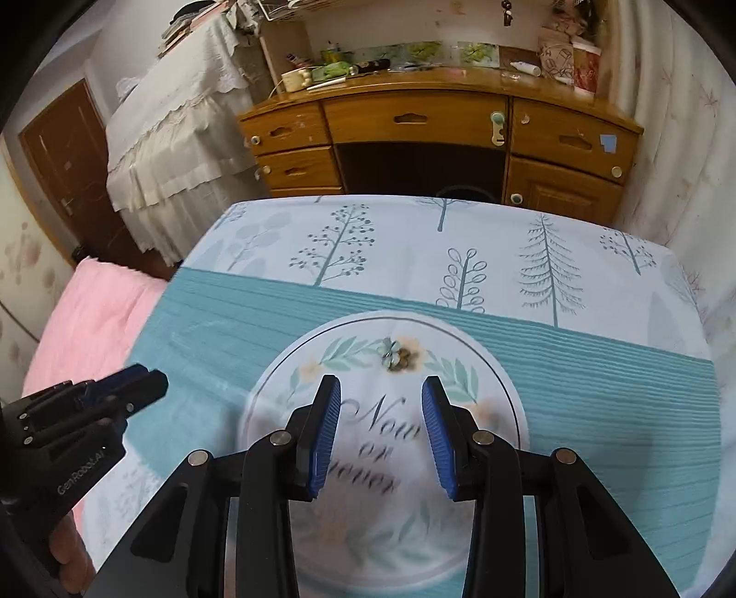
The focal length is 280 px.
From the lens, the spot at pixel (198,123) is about 27 inches away.
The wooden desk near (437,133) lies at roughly 24 inches from the camera.
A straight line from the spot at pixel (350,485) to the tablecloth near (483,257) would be 9 inches long.
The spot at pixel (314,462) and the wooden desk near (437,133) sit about 30 inches from each other.
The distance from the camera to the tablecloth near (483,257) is 10 inches.
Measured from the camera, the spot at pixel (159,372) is 5 inches away.
